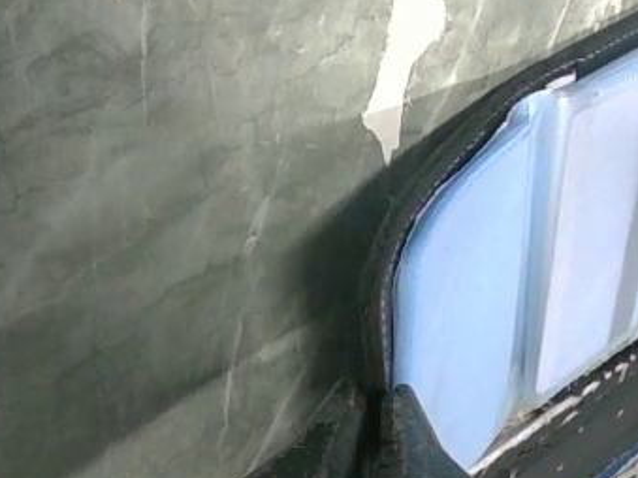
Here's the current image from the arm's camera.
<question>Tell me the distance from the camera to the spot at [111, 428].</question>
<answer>Estimated at 143 mm.</answer>
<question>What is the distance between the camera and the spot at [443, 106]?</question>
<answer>Roughly 169 mm.</answer>
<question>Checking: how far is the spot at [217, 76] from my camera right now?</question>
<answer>The camera is 131 mm from the spot at [217, 76].</answer>
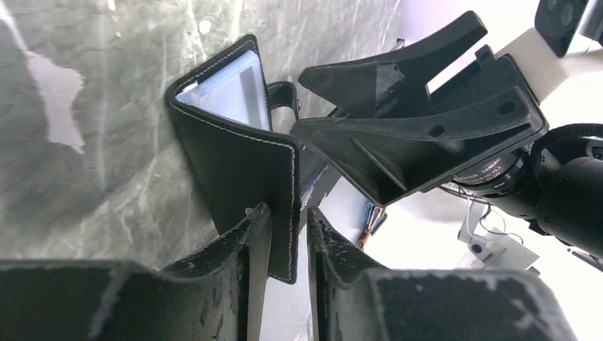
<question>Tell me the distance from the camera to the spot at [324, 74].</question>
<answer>Estimated at 214 mm.</answer>
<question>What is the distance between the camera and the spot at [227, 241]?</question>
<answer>Roughly 95 mm.</answer>
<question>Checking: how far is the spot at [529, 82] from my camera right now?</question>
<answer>The camera is 172 mm from the spot at [529, 82].</answer>
